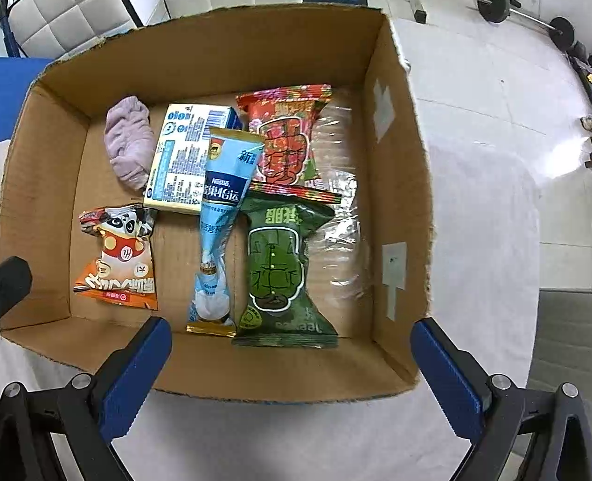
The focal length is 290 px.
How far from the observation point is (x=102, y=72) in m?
0.189

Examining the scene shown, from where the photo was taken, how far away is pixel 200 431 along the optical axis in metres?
0.229

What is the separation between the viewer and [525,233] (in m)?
0.243

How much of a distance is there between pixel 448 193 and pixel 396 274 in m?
0.123

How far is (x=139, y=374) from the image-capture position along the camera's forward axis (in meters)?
0.077

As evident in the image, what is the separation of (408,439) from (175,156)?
339 mm

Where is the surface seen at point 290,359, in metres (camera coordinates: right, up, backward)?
(-0.004, -0.082, -0.186)

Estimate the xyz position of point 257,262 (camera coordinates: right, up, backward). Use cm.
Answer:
(-2.6, -1.5, -19.5)

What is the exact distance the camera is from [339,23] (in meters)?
0.167

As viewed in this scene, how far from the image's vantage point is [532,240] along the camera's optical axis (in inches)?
9.51

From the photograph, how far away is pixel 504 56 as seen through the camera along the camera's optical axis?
1086mm

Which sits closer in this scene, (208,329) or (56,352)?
(56,352)

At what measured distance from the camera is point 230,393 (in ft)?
0.437

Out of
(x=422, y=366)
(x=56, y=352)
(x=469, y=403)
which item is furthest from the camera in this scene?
(x=56, y=352)

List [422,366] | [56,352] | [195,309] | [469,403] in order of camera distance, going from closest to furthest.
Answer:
[469,403]
[422,366]
[56,352]
[195,309]

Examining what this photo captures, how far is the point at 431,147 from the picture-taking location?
9.89 inches

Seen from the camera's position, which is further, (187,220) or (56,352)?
(187,220)

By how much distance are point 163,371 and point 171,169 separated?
149mm

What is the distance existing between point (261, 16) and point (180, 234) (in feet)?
0.647

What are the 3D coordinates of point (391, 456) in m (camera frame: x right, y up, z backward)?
(0.099, -0.220, -0.221)

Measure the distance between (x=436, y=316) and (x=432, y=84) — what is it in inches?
47.87

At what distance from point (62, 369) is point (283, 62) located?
1.358 feet

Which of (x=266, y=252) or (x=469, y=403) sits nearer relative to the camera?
(x=469, y=403)
